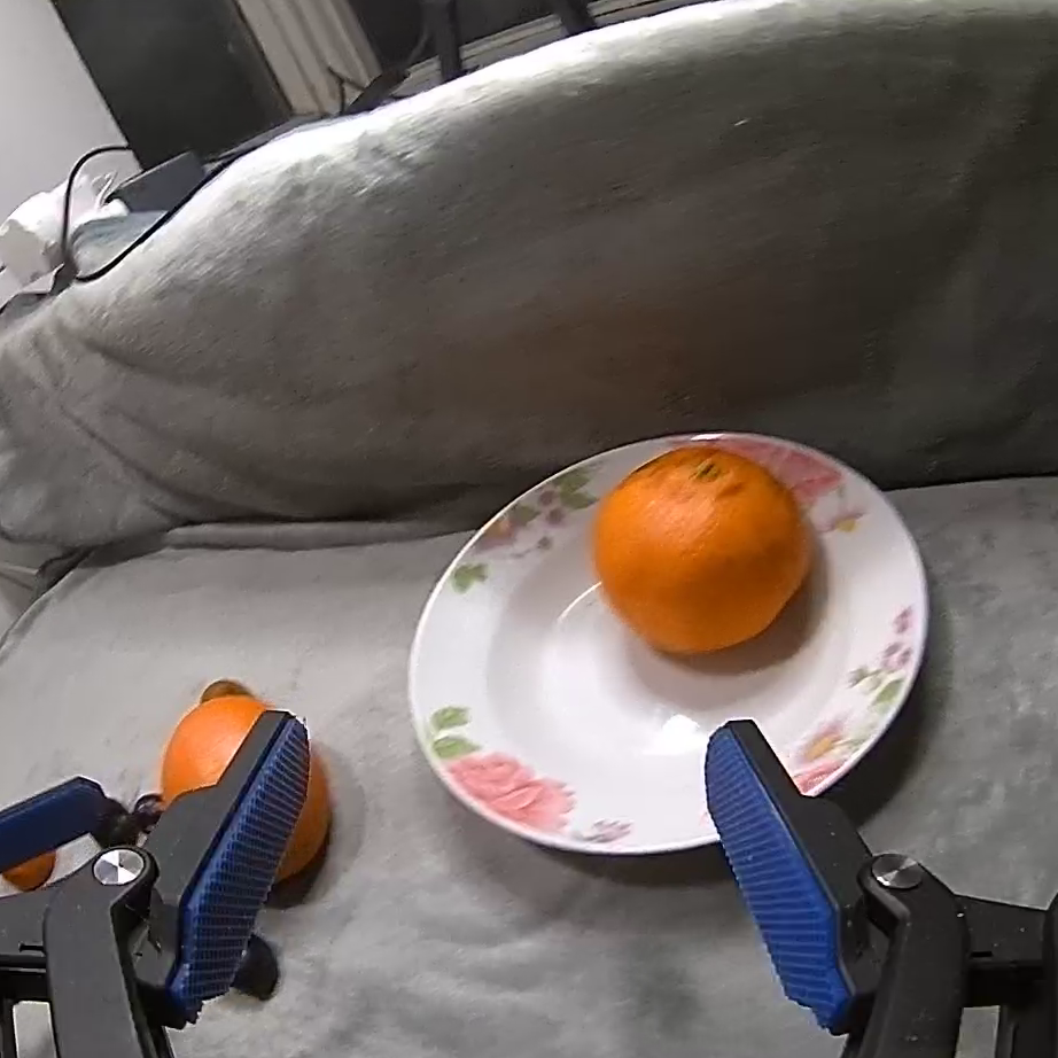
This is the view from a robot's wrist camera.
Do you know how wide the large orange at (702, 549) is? Roughly 67 millimeters
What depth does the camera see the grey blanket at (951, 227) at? Roughly 182 millimeters
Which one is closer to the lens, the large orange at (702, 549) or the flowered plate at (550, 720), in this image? The large orange
